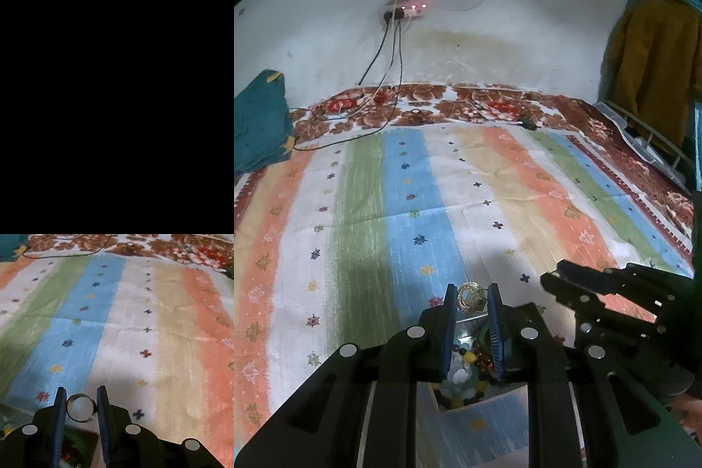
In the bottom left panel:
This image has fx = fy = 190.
Say the depth of the bed at column 148, row 319.
About 40.0 cm.

Less than 24 cm from the camera: is that where the surface at column 95, row 368 is?
Nope.

Camera distance of the surface at column 206, row 358?
About 33.6 cm.

Distance from camera: which is greater, the surface at column 26, row 392 or the surface at column 173, row 308?
The surface at column 173, row 308.

Is the surface at column 150, row 295 farther from the camera than the surface at column 148, row 363, or is it the other way around?
The surface at column 150, row 295.

Is it more than 65 cm from the camera to the surface at column 208, row 332?
Nope.

